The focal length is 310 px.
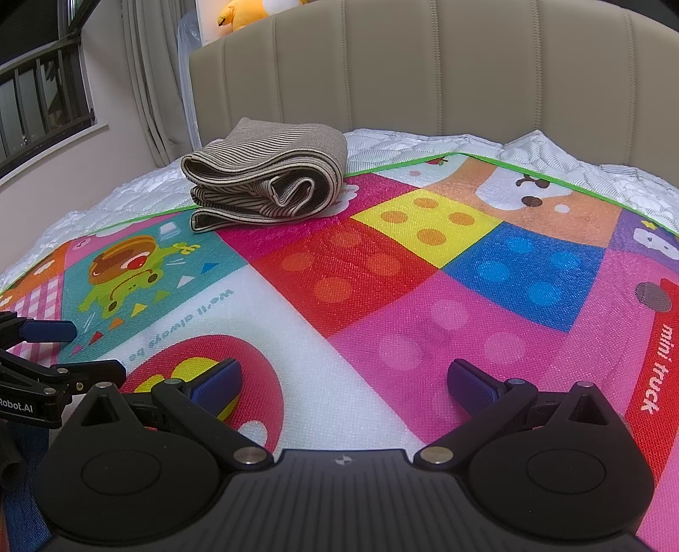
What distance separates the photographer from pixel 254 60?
595 mm

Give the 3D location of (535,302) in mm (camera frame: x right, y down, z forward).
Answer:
(110, 8, 156)

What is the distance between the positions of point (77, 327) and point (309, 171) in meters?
0.251

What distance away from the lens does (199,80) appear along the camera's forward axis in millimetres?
703

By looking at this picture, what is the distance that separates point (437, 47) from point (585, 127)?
0.284 metres

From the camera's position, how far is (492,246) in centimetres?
20.8

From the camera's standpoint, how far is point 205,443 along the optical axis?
58 millimetres

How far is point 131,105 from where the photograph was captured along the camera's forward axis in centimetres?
114.1

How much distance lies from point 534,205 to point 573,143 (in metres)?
0.295

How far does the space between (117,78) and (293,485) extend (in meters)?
1.818

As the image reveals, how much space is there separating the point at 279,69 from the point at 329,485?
2.496 ft

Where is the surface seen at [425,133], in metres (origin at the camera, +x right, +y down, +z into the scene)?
(0.152, -0.282, 0.518)

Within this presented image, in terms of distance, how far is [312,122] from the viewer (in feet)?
2.040

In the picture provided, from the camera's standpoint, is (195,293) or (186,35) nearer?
(195,293)

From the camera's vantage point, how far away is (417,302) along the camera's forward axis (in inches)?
6.88

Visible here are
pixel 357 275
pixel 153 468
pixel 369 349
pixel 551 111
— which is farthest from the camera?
pixel 551 111

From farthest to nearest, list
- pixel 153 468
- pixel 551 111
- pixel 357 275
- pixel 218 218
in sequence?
pixel 551 111
pixel 218 218
pixel 357 275
pixel 153 468

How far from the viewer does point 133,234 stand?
1.049 ft

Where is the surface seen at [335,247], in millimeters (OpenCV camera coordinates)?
(-5, -29, 230)

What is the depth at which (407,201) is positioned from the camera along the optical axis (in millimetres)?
275

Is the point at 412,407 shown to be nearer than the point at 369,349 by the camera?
Yes

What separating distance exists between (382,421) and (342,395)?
0.073ft

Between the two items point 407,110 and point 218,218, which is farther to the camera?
point 407,110
